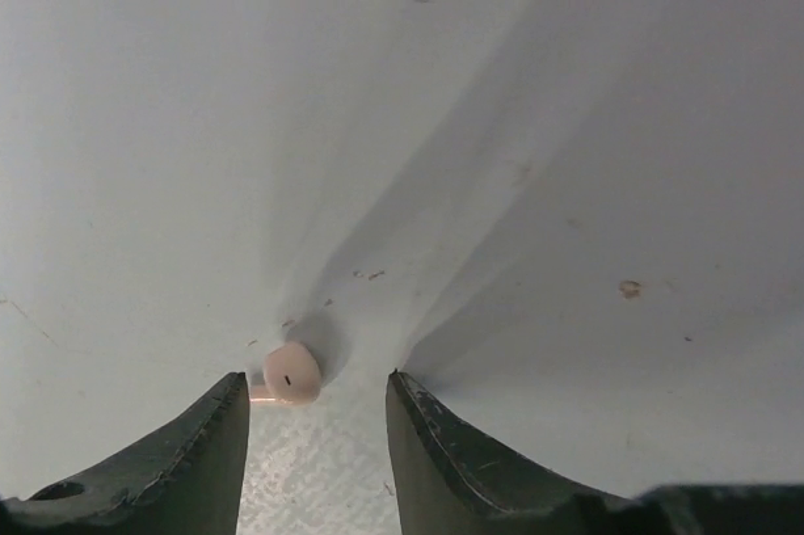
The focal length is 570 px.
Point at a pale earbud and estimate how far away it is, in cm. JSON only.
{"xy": [290, 370], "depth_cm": 15.9}
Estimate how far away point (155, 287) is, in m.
0.177
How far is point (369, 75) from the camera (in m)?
0.124
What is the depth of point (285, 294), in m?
0.156
